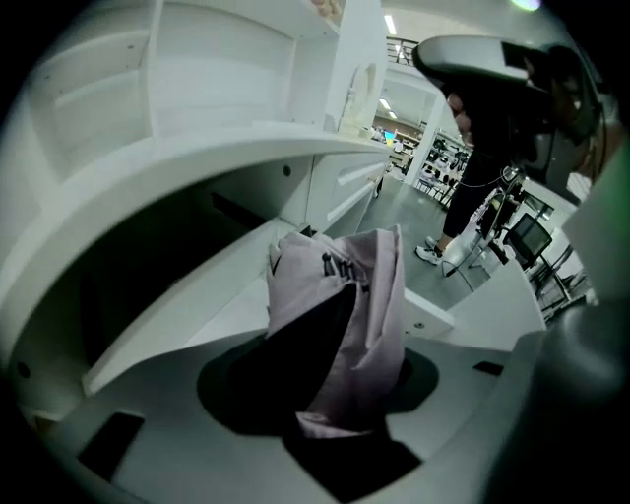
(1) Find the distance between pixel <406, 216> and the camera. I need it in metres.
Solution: 1.723
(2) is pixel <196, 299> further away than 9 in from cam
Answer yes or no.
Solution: No
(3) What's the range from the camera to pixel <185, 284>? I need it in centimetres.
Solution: 13.2
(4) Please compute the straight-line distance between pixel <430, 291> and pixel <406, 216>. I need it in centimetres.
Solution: 113.3
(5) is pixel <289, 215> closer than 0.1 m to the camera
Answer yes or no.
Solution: No
